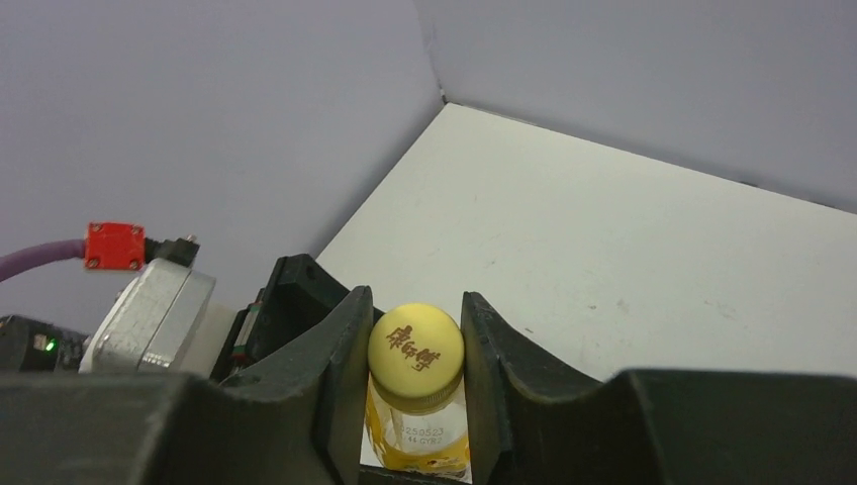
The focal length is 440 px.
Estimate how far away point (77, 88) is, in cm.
44.8
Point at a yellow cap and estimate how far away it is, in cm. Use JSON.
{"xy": [414, 338], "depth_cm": 13.0}
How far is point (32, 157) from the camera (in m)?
0.440
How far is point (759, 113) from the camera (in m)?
0.553
